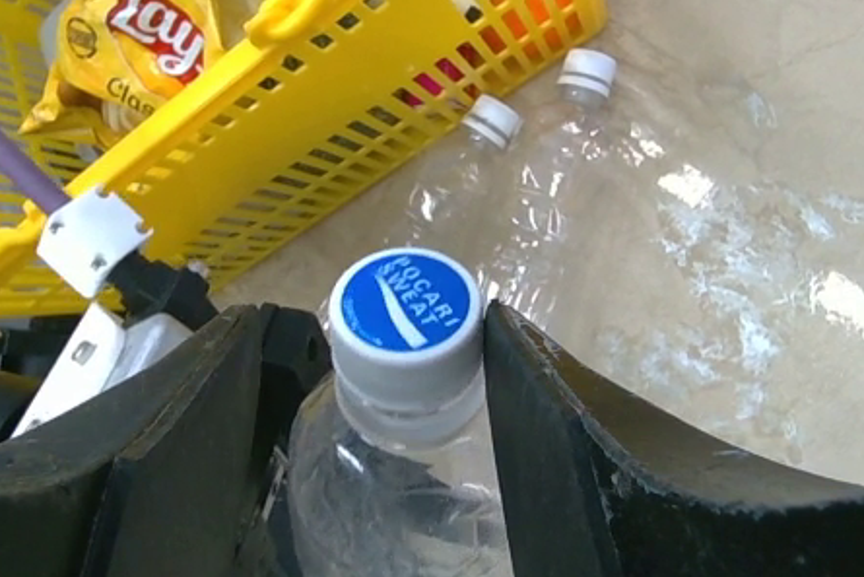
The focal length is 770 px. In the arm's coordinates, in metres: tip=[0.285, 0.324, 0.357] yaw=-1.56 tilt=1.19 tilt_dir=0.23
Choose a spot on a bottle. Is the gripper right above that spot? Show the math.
Bottle: at (534, 272)
Where the gripper would land: (367, 317)
Gap right in the image ≈ -0.069 m (as if seen from straight overhead; perspective puts the point's pixel right of the landing spot)
Gap up in the image ≈ 0.075 m
Image right, in the arm's axes = (cos(yaw), sin(yaw)) = (cos(-1.56), sin(-1.56)) = (0.011, -1.000)
Image up, in the arm's axes = (-sin(yaw), cos(yaw)) = (1.000, 0.011)
Move = gap right * image right + gap up * image up = -0.069 * (0.011, -1.000) + 0.075 * (1.000, 0.011) = (0.074, 0.070) m
Goal = tip + move = (0.285, 0.324) + (0.074, 0.070) = (0.359, 0.394) m
Length of the move = sqrt(0.074^2 + 0.070^2) = 0.102 m
Lined up (within 0.02 m)? 0.102 >= 0.02, so no
